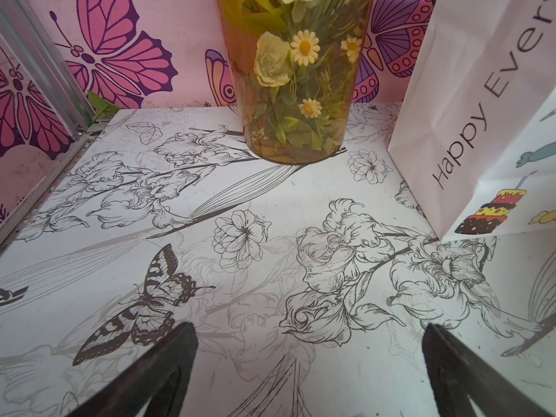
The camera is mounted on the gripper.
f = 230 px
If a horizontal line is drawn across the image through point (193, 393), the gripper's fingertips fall above it.
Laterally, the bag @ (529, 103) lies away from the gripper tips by 12.5 centimetres to the right.
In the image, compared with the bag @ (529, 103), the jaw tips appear lower.
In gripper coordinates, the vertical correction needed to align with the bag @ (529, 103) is 7.6 centimetres up.
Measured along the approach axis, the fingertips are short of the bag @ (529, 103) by 8.2 centimetres.
